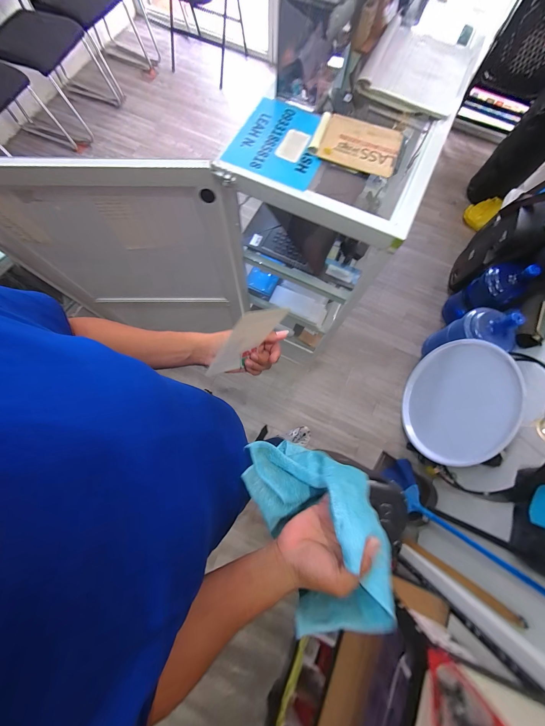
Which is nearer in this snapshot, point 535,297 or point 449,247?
point 535,297

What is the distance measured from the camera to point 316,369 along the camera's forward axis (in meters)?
1.459

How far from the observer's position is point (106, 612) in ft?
0.552

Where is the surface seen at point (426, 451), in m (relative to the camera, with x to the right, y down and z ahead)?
(0.737, 0.425, 1.171)

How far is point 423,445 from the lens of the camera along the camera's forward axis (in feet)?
3.906

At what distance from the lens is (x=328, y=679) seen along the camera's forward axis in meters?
0.875

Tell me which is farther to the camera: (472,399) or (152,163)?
(472,399)

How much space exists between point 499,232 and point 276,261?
134.8 cm

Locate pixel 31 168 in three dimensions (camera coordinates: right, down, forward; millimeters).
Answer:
(-444, -359, 451)

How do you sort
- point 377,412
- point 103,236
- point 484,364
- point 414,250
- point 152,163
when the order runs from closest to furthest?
point 152,163 → point 103,236 → point 484,364 → point 377,412 → point 414,250

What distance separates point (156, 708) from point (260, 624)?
4.156ft

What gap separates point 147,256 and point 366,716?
1.489 metres

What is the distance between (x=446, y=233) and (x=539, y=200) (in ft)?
2.056

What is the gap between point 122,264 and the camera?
76.0 cm

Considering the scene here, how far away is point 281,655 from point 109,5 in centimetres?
356.5

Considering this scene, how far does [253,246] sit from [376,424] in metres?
1.150

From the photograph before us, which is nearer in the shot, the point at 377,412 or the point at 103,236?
the point at 103,236

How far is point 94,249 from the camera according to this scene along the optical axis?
688 millimetres

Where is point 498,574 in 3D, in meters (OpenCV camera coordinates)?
(0.799, 0.749, 0.863)

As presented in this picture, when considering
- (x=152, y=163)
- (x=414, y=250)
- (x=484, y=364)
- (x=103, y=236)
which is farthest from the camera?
(x=414, y=250)

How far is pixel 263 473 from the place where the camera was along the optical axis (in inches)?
15.95

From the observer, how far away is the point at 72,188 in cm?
49.5

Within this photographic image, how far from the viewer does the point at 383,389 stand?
1428 mm
